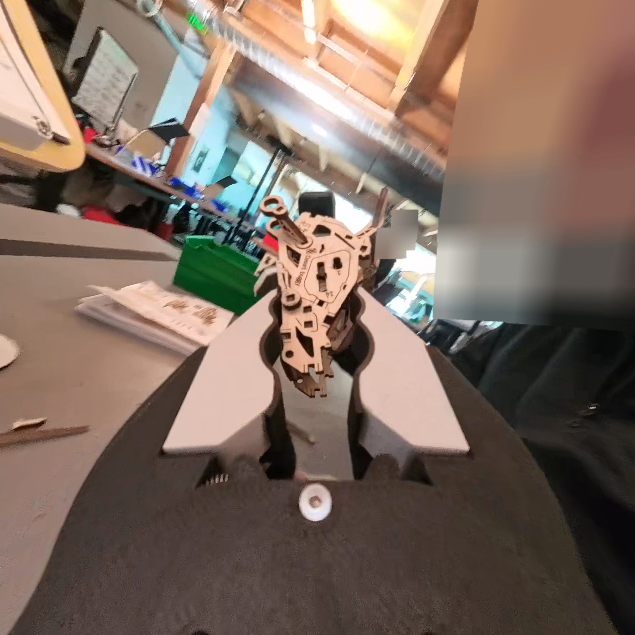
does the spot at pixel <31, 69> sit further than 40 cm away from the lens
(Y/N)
N

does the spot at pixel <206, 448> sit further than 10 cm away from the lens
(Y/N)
N

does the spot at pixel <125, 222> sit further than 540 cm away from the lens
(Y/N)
N

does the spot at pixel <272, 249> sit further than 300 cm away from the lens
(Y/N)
N

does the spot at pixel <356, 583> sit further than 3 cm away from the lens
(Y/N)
Y

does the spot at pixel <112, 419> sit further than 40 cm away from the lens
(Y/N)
N

